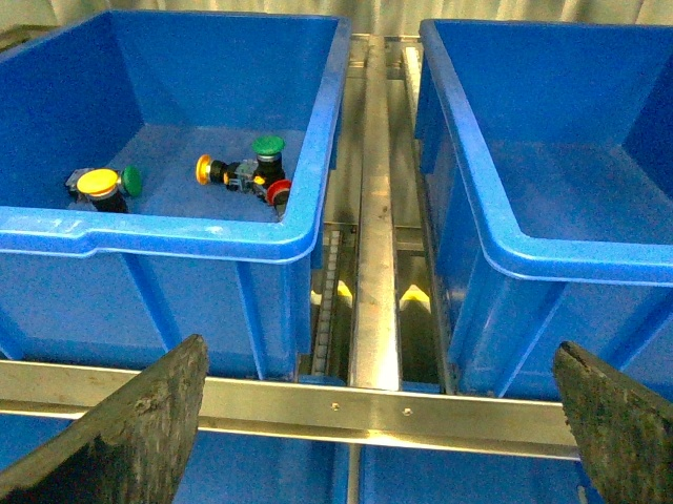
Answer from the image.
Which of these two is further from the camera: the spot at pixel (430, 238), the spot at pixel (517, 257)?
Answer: The spot at pixel (430, 238)
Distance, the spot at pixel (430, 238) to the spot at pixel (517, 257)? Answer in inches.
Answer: 9.5 inches
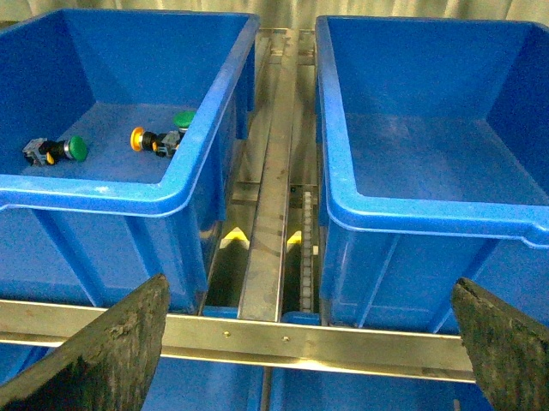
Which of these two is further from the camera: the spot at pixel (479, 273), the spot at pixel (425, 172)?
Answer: The spot at pixel (425, 172)
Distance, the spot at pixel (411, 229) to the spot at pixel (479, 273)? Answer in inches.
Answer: 3.2 inches
